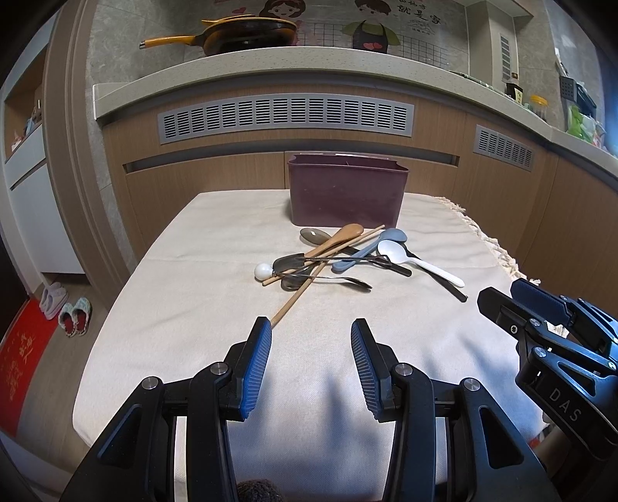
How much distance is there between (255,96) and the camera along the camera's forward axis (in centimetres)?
39.8

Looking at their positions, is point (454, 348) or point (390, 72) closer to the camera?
point (454, 348)

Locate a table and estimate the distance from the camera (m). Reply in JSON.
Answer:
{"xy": [201, 348], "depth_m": 0.196}

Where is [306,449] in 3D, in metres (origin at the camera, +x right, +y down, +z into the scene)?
(-0.002, 0.132, 0.129)

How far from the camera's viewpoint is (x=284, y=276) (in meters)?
0.28

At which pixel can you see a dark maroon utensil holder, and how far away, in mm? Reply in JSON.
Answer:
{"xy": [346, 193], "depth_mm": 347}

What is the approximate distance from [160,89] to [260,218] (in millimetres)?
390

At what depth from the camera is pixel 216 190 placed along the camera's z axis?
52.0 cm

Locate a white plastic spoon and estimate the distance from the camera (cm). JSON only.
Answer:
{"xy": [417, 263], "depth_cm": 29.5}

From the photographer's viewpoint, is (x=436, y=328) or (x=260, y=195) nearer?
(x=436, y=328)

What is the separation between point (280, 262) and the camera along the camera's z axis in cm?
30.2

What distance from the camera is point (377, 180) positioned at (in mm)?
331

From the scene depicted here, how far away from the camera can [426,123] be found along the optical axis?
1.423 ft

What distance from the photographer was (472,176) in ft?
1.65

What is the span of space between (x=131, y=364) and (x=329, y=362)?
193 millimetres

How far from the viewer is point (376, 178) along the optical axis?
0.33m

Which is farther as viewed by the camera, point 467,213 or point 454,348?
point 467,213

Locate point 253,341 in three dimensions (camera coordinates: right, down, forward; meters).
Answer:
(-0.024, 0.034, 0.094)

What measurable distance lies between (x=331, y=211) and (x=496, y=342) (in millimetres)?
298

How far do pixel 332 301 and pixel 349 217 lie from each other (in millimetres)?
169

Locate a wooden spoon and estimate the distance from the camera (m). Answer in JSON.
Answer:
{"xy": [336, 239], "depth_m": 0.324}

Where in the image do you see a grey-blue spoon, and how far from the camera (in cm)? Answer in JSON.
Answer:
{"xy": [393, 235], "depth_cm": 33.2}
